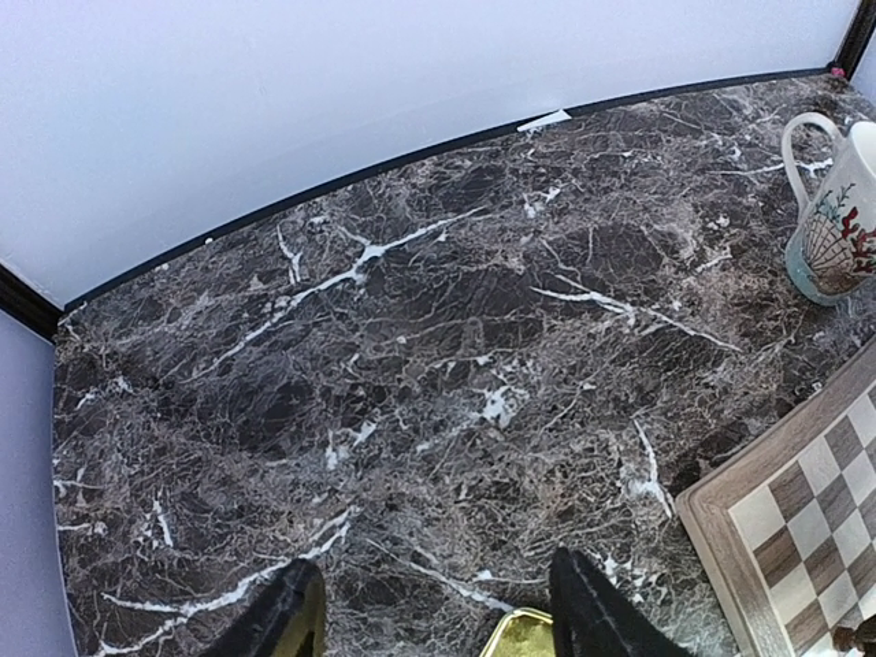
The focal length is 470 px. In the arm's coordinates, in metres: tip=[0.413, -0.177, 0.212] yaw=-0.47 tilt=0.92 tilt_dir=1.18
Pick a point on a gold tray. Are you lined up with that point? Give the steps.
Gold tray: pixel (522, 635)
Spot straight below the gripper: (468, 568)
Gap right in the image ~ 0.032 m
Gap up in the image ~ -0.045 m
Image right, in the arm's axes = (cos(yaw), sin(yaw)) = (cos(-0.47), sin(-0.47)) = (0.892, -0.453)
Image up, in the arm's axes = (-sin(yaw), cos(yaw)) = (0.453, 0.892)
Move = gap right * image right + gap up * image up = 0.032 * (0.892, -0.453) + (-0.045) * (0.453, 0.892) = (0.008, -0.055) m
Target = tip + move = (0.413, -0.177) + (0.008, -0.055) = (0.421, -0.232) m
Length of the move = sqrt(0.008**2 + (-0.055)**2) = 0.056 m
Lined up (within 0.02 m)? 0.056 >= 0.02, so no
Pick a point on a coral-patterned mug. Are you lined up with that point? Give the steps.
Coral-patterned mug: pixel (831, 247)
Spot straight below the gripper: (468, 568)
Gap right in the image ~ 0.290 m
Gap up in the image ~ 0.179 m
Image right, in the arm's axes = (cos(yaw), sin(yaw)) = (cos(-0.47), sin(-0.47)) = (0.892, -0.453)
Image up, in the arm's axes = (-sin(yaw), cos(yaw)) = (0.453, 0.892)
Move = gap right * image right + gap up * image up = 0.290 * (0.892, -0.453) + 0.179 * (0.453, 0.892) = (0.340, 0.028) m
Target = tip + move = (0.413, -0.177) + (0.340, 0.028) = (0.753, -0.149) m
Length of the move = sqrt(0.340**2 + 0.028**2) = 0.341 m
Lined up (within 0.02 m)? 0.341 >= 0.02, so no
